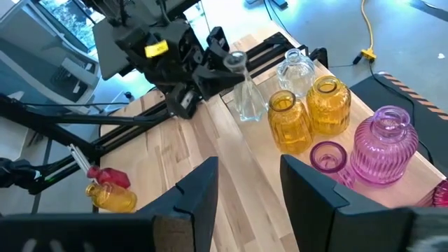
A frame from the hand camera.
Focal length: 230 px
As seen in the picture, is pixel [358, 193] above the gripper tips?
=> No.
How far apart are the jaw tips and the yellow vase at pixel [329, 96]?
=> Measured at the fingertips, my distance to the yellow vase at pixel [329, 96] is 245 mm.
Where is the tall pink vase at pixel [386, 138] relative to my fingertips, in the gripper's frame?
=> Using the gripper's own axes, the move from the fingertips to the tall pink vase at pixel [386, 138] is 153 mm right, 39 mm down and 120 mm forward.
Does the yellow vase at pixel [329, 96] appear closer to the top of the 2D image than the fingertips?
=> Yes.
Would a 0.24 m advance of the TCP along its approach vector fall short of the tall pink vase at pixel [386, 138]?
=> No
